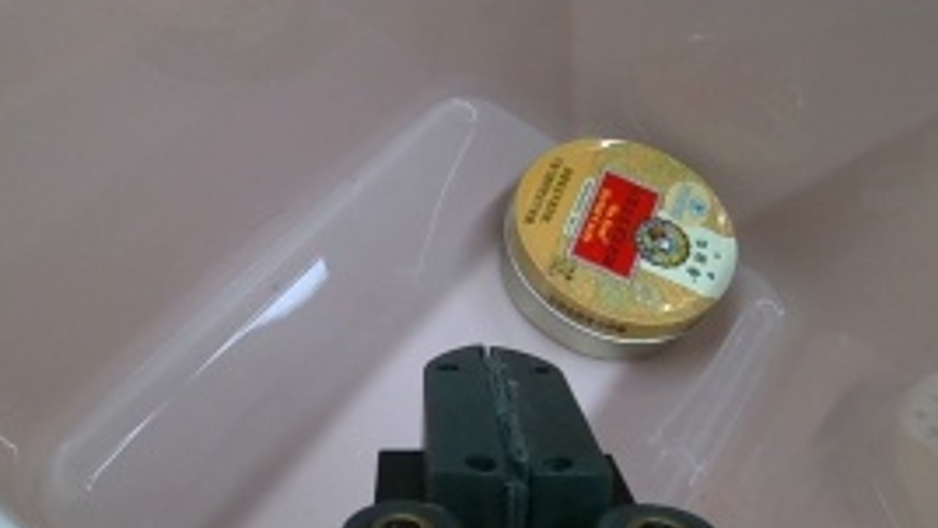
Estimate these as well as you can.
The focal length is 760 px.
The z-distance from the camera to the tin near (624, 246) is 22 centimetres.
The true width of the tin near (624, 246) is 7 centimetres.
